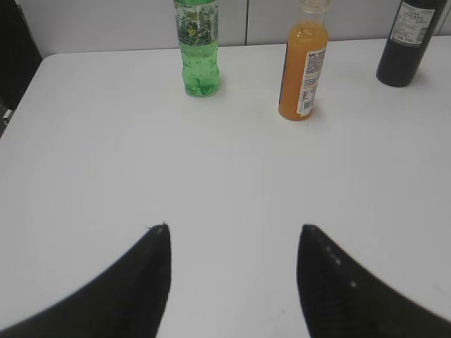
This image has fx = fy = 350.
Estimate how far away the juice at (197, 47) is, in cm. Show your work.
Real size: about 5.4 cm
Opposite edges: (180, 48), (217, 47)
Size in pixels = sqrt((217 - 180)^2 + (48 - 47)^2) = 37 px
Depth = focal length * real size / size in pixels = 350 * 5.4 / 37 = 51.1 cm
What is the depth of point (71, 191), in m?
0.42
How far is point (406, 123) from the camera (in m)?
0.52
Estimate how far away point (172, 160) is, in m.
0.46
